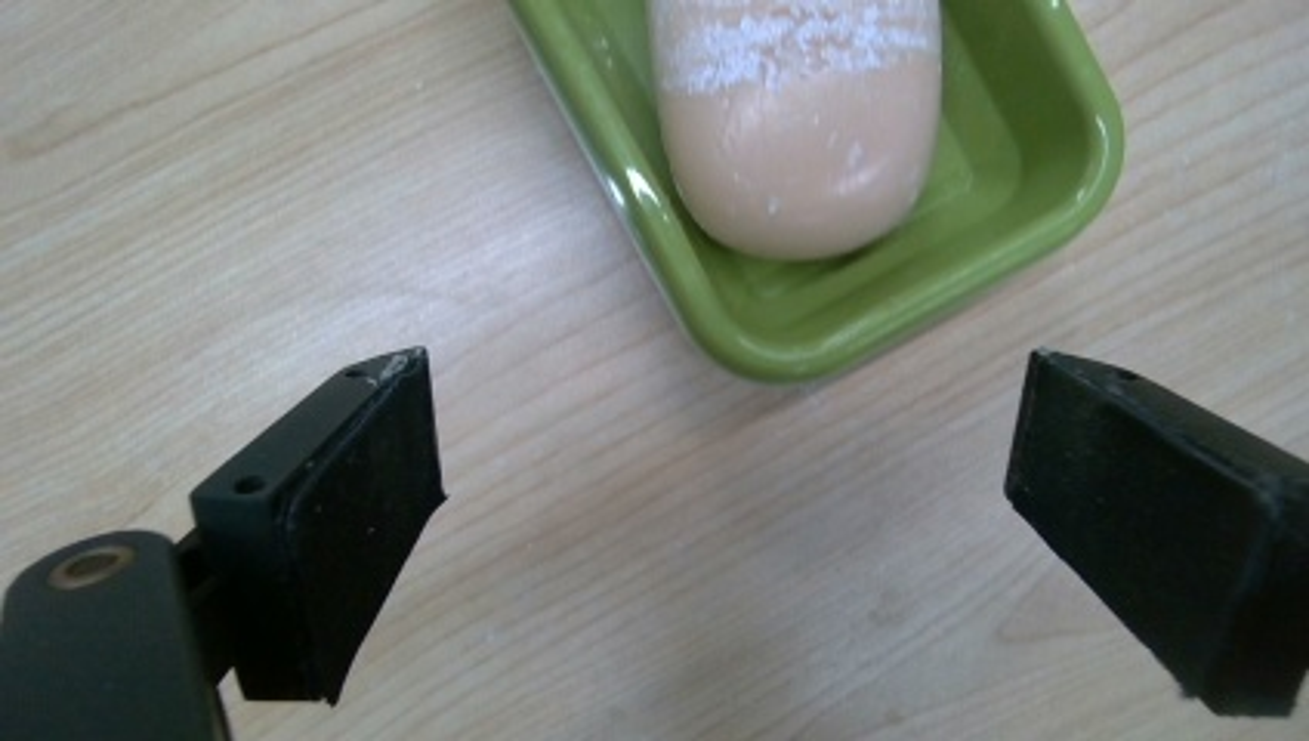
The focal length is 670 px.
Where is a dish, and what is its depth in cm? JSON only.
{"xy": [1032, 143], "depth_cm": 14.0}
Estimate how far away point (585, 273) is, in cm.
16.3
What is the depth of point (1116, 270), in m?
0.16
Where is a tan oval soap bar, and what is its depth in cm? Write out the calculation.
Location: (798, 78)
Endpoints: (662, 129), (933, 129)
Apparent span = 933 - 662 = 271 px
Real span ≈ 5.2 cm
Distance = focal length · real span / apparent span = 670 · 5.2 / 271 = 12.9 cm
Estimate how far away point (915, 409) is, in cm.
16.4
